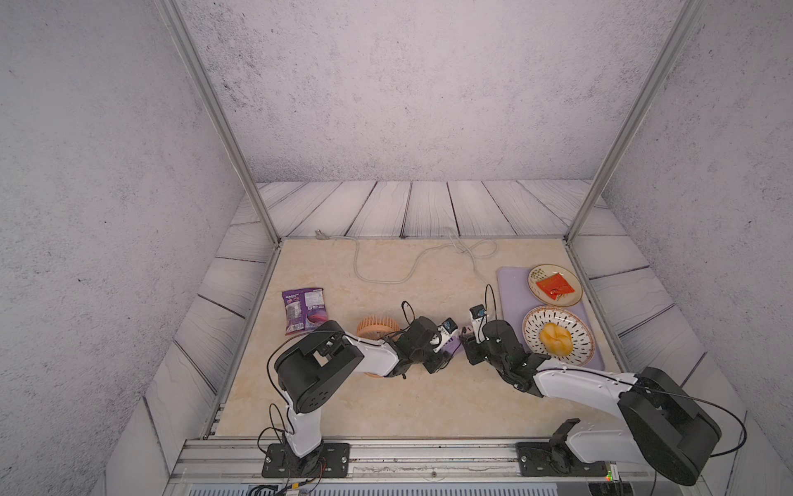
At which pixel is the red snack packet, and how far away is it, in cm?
(555, 285), 105.2 cm
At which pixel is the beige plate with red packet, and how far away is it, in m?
(554, 284), 1.064 m
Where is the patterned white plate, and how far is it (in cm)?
(540, 316), 98.3 cm
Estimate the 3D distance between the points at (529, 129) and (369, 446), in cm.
99.0
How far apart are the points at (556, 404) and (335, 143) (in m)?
0.988
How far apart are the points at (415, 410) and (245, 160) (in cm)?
92.0
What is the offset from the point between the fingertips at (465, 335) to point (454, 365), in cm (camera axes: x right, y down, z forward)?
-3.0, 9.0, 1.4
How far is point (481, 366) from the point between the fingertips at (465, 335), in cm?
10.2
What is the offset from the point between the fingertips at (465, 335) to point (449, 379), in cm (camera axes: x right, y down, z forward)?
-4.9, 11.7, -1.9
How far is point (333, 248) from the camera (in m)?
1.215
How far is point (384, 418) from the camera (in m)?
0.815
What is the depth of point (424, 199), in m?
1.134
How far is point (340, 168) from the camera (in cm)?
104.5
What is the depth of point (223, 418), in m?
0.824
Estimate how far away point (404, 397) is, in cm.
84.9
